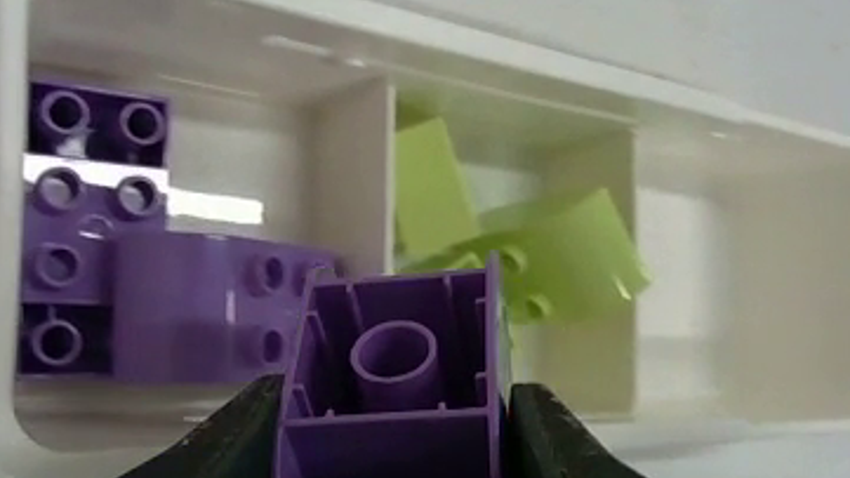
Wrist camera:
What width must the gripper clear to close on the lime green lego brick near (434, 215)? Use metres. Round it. Around 0.02 metres across.
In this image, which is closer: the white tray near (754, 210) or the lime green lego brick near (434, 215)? Closer: the lime green lego brick
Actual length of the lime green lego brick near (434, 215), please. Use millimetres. It measures roughly 32 millimetres.
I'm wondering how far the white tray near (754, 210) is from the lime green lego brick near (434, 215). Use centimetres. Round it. Just about 17 centimetres.
